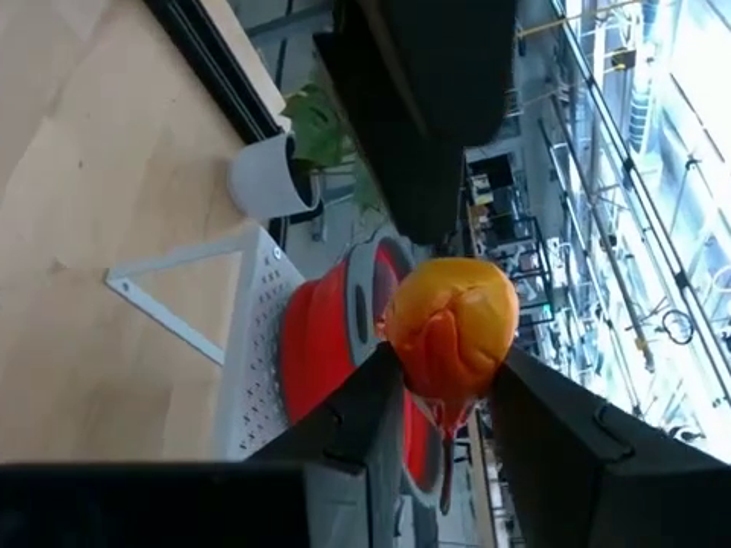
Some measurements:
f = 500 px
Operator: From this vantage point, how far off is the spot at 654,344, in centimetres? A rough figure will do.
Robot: 417 centimeters
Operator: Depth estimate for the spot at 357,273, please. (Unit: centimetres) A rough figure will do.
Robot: 27 centimeters
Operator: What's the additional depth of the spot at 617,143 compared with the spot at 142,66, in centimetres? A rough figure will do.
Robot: 414 centimeters
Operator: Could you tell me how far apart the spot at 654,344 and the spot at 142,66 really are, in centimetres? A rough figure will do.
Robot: 469 centimeters
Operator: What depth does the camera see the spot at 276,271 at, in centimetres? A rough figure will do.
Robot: 36 centimeters
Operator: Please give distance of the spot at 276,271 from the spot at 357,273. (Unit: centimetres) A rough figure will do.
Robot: 10 centimeters
